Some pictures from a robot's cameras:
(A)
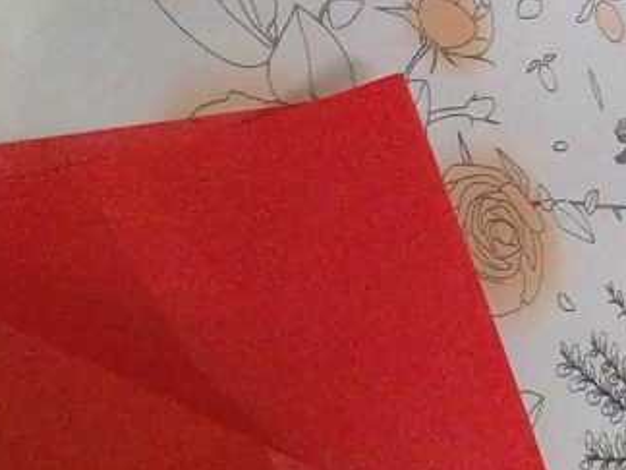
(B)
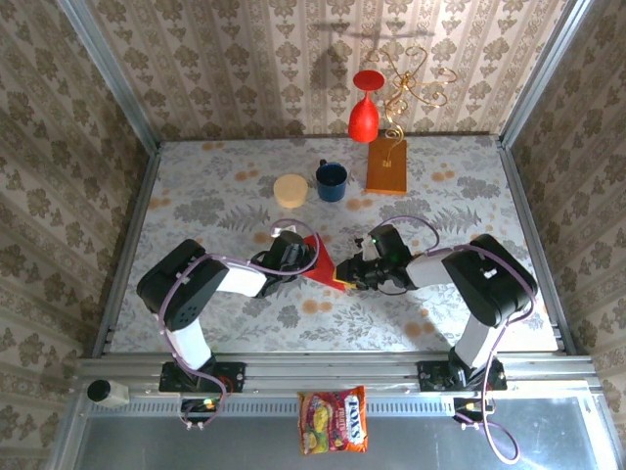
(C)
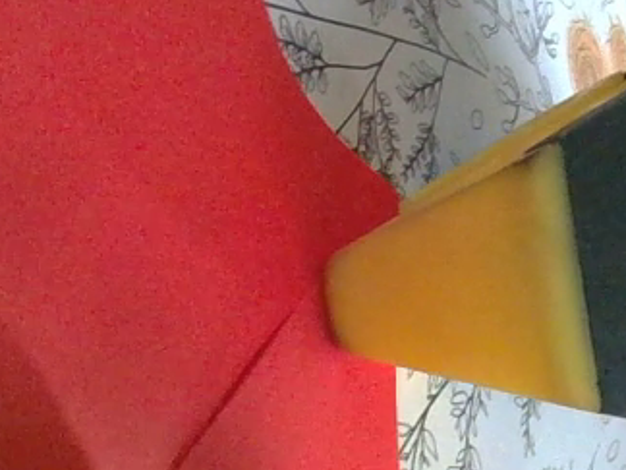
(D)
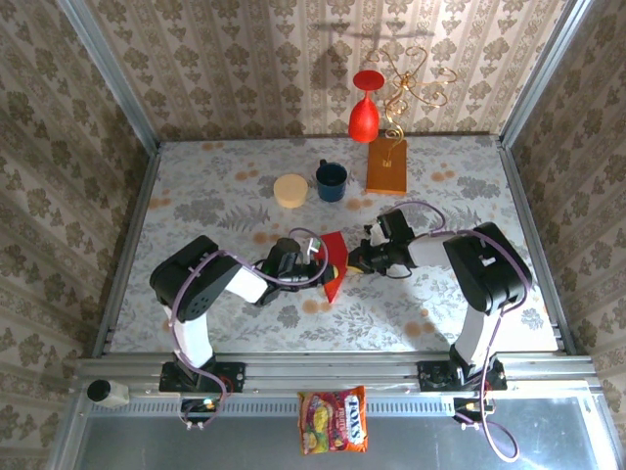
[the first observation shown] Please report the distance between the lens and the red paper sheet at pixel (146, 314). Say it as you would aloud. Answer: eighty-eight millimetres
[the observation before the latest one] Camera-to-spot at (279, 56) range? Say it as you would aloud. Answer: one hundred nineteen millimetres
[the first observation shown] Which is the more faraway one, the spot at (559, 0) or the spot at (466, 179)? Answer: the spot at (559, 0)
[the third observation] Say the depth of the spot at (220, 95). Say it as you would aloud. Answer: one hundred eight millimetres
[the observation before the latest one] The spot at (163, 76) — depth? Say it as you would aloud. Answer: one hundred millimetres
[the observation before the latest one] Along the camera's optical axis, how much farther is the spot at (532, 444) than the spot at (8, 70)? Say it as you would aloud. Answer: eighty-seven millimetres
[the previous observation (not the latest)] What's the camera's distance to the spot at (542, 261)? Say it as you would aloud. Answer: ninety-five millimetres
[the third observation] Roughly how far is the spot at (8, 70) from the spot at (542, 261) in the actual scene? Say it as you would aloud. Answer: sixty-six millimetres
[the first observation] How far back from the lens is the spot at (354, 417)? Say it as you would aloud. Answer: ninety-nine millimetres
